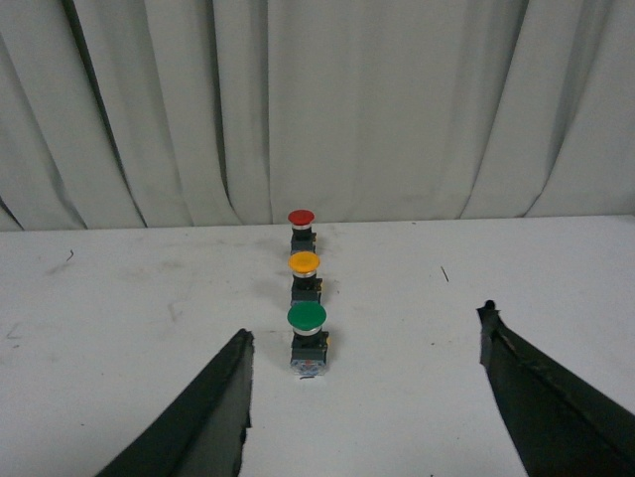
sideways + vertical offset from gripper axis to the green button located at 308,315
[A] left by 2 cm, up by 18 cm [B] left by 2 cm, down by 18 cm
B
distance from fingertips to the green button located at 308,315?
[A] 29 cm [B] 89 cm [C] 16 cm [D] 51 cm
A
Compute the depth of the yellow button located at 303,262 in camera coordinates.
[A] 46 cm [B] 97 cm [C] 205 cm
A
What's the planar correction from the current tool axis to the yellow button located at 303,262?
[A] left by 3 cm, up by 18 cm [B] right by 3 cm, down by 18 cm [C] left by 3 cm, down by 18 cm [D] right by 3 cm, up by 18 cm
C
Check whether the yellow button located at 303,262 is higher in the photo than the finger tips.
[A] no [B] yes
B
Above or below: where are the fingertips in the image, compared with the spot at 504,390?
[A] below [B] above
B
